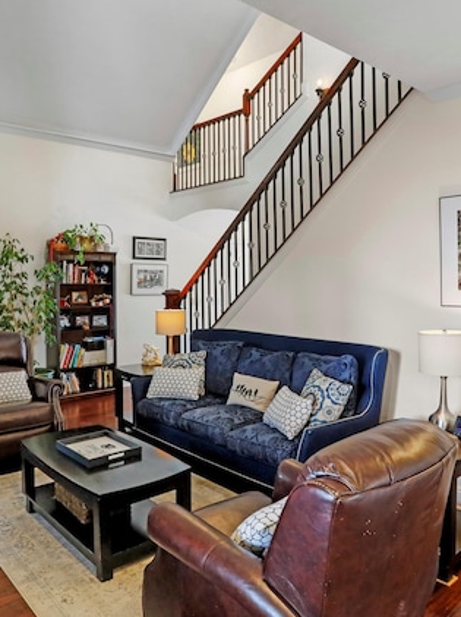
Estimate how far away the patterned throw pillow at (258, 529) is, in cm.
172.9
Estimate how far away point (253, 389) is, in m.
3.863
